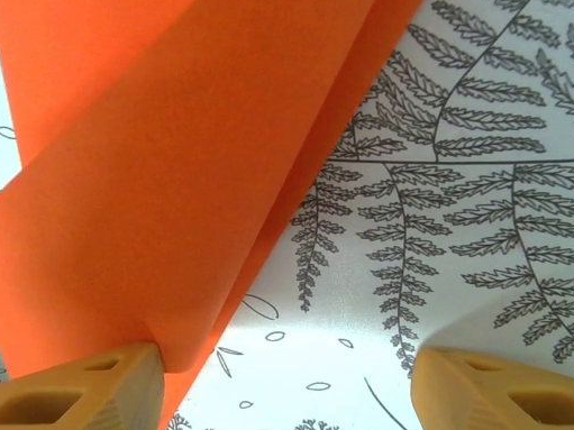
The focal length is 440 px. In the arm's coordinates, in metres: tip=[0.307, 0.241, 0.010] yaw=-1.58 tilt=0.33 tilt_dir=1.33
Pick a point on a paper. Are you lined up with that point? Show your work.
Paper: pixel (289, 371)
Going straight down, the gripper lands at: (301, 349)
Gap right in the picture ≈ -0.003 m
Gap up in the picture ≈ -0.007 m
Picture right, in the arm's axes = (cos(yaw), sin(yaw)) = (cos(-1.58), sin(-1.58)) = (-0.009, -1.000)
Picture up, in the arm's axes = (-sin(yaw), cos(yaw)) = (1.000, -0.009)
Move = gap right · picture right + gap up · picture up = -0.003 · (-0.009, -1.000) + (-0.007) · (1.000, -0.009) = (-0.007, 0.003) m
Target = tip + move = (0.307, 0.241) + (-0.007, 0.003) = (0.300, 0.244) m
Distance to move = √((-0.007)² + 0.003²) = 0.008 m
Lined up (within 0.02 m)? 0.008 < 0.02, so yes
